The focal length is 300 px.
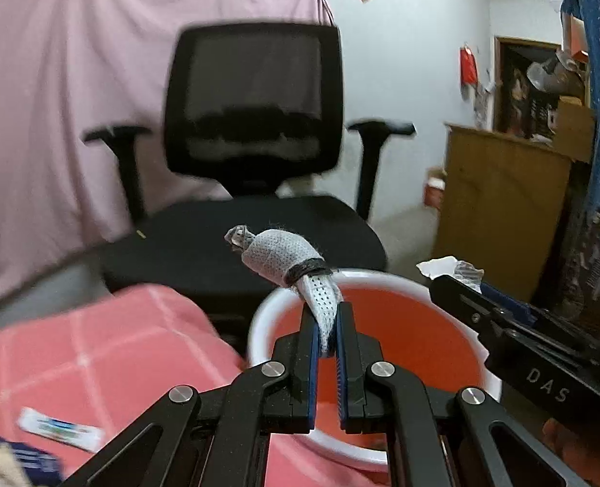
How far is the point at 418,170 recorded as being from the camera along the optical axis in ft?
7.013

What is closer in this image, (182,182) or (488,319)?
(488,319)

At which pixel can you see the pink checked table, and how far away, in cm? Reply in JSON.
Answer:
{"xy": [94, 358], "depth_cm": 20.1}

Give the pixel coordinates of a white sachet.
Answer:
(59, 428)

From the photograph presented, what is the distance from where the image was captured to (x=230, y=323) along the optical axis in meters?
0.414

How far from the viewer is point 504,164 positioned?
0.666m

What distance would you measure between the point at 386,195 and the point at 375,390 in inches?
77.26

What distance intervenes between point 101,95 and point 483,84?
363.5cm

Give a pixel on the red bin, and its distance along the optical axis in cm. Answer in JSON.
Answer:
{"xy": [398, 325], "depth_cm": 39.9}

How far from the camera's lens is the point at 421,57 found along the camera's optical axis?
5.549ft

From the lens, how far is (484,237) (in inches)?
30.67

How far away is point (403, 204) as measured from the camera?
2.122 metres

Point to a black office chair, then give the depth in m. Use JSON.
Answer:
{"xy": [249, 127], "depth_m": 0.711}

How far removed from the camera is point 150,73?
0.751m

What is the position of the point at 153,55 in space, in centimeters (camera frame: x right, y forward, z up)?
(-49.0, 72.9, 59.8)

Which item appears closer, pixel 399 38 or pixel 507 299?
pixel 507 299

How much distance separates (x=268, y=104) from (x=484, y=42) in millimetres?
3499

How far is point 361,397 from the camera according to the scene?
6.9cm

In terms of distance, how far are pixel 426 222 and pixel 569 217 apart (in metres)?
1.442

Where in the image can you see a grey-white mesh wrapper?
[290, 259]

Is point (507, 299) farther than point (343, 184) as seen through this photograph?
No

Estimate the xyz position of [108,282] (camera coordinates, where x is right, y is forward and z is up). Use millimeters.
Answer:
(-309, 401, -64)

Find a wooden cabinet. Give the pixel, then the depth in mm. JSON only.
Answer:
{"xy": [499, 199], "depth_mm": 708}
